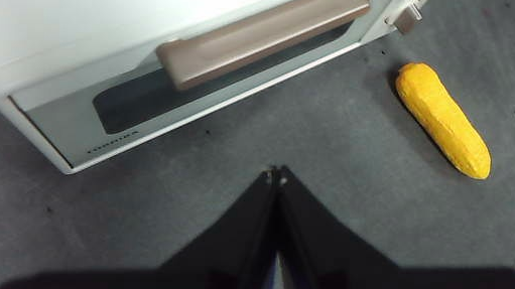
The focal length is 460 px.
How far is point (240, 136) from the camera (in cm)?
44.5
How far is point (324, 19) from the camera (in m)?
0.279
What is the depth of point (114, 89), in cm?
27.5
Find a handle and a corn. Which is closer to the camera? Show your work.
Handle: pixel (196, 60), depth ≈ 25.5 cm
Corn: pixel (422, 91), depth ≈ 46.7 cm
Compare the depths: 25.5 < 46.7
Closer: handle
